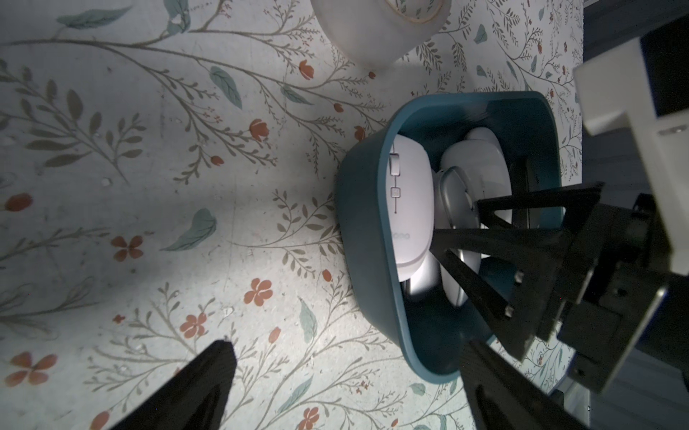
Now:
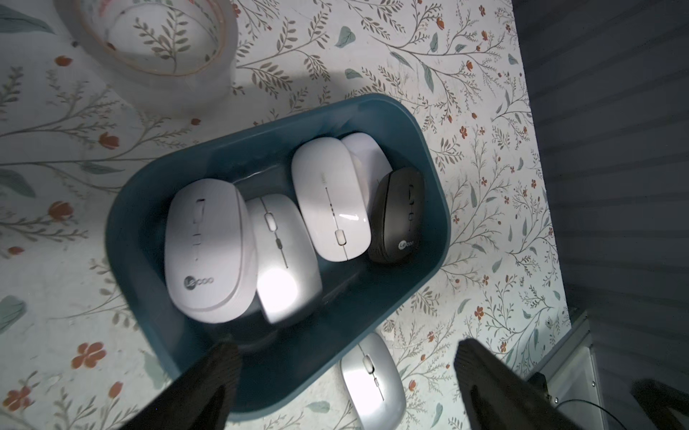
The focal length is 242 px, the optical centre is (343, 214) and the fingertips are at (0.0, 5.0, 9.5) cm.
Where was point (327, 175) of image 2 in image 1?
[484, 167]
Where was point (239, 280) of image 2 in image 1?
[427, 245]
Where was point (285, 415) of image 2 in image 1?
[394, 391]
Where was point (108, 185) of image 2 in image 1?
[300, 116]
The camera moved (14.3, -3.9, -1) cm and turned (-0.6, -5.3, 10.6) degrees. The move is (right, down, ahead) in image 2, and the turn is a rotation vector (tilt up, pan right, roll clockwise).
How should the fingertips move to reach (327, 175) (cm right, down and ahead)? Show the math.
Match in image 1: (484, 167)
Lens distortion: small
With the camera's turn undone = (484, 167) rotated by (0.6, 5.3, -10.6) degrees = (504, 133)
Shift in x = 504 - 327 = 177 px
Pixels from centre = 504 - 343 = 161 px
Depth = (focal length * move right - pixels from centre * move ahead) / shift = (242 * 14.3 - 161 * (-1)) / 177 = (3460.6 - (-161)) / 177 = 3621.6 / 177 = 20.5 cm
Right of the camera ~ -1.4 cm
Down from the camera ~ -3.0 cm
From the fingertips = (right, down, depth) - fingertips = (-1.4, -3.0, 20.5) - (0.0, 5.0, 9.5) = (-1.4, -8.0, 11.0) cm
Would the fingertips close on that exact spot? no
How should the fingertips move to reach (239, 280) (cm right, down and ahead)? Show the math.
Match in image 1: (427, 245)
Lens distortion: small
With the camera's turn undone = (427, 245) rotated by (0.6, 5.3, -10.6) degrees = (457, 225)
Shift in x = 457 - 239 = 218 px
Pixels from centre = 457 - 343 = 114 px
Depth = (focal length * move right - pixels from centre * move ahead) / shift = (242 * 14.3 - 114 * (-1)) / 218 = (3460.6 - (-114)) / 218 = 3574.6 / 218 = 16.4 cm
Right of the camera ~ -7.1 cm
Down from the camera ~ 4.2 cm
From the fingertips = (right, down, depth) - fingertips = (-7.1, 4.2, 16.4) - (0.0, 5.0, 9.5) = (-7.1, -0.8, 6.9) cm
Would the fingertips close on that exact spot? no
